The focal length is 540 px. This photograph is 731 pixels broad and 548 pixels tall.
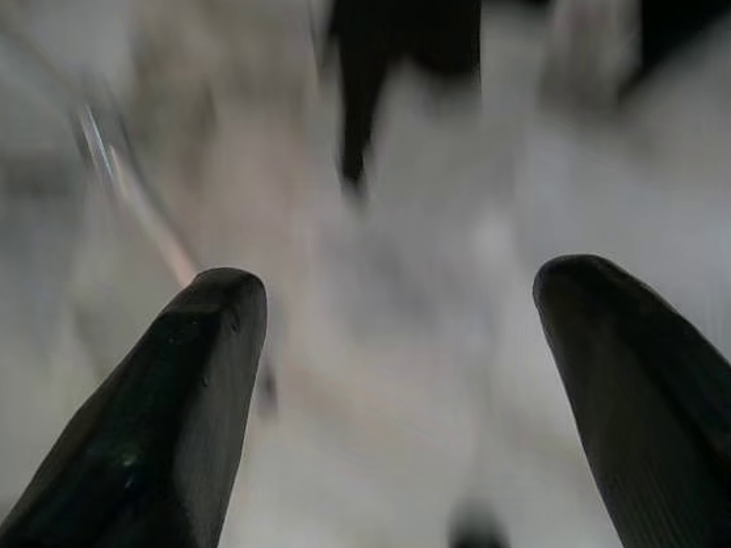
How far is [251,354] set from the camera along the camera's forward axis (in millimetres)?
93

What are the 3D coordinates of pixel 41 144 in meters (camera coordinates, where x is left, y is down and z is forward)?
(0.508, -0.203, 0.825)

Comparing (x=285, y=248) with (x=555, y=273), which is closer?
(x=555, y=273)

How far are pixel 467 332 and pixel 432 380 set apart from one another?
0.07 metres

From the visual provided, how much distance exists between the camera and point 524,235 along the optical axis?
69.2 centimetres

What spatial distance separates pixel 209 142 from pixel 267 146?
0.09 m

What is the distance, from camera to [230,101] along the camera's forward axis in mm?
795

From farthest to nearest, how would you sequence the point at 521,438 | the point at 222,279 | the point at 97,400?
the point at 521,438, the point at 222,279, the point at 97,400

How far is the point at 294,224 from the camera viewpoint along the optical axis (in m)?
0.74

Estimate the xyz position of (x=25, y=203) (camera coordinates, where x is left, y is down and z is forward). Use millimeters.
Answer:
(530, -110, 825)

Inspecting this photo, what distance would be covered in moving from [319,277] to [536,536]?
1.296ft

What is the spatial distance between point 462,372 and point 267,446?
25.0 cm

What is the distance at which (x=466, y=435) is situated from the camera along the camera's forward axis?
24.37 inches

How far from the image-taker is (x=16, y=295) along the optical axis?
0.81 metres

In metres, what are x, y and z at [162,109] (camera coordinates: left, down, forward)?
(0.310, -0.251, 0.803)

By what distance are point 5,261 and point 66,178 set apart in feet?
0.52

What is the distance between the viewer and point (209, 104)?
0.80 m

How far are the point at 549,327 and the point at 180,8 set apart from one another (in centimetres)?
91.1

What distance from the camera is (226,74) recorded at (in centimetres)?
80.3

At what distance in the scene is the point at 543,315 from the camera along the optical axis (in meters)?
0.10

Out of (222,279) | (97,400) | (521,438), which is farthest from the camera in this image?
(521,438)

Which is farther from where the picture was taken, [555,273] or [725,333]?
[725,333]
